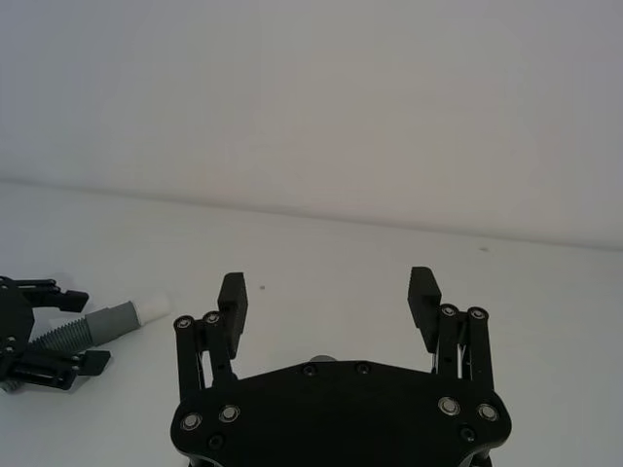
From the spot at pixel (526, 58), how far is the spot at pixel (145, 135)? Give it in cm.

42.6 cm

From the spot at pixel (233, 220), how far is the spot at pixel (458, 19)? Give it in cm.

31.5 cm

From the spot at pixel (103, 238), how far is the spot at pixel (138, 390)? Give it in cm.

22.2 cm

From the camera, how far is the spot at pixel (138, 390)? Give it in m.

0.271 m

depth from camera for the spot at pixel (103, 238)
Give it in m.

0.430 m

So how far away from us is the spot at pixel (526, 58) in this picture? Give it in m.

0.346 m

